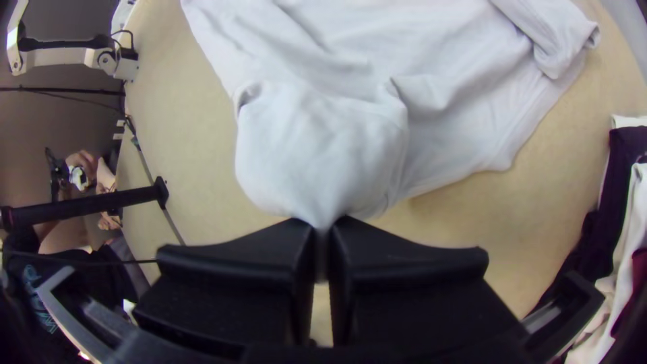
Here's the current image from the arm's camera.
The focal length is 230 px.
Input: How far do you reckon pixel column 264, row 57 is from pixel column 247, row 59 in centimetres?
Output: 1.8cm
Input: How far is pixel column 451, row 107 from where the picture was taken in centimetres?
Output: 17.2cm
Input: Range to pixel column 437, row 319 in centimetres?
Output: 2.9cm
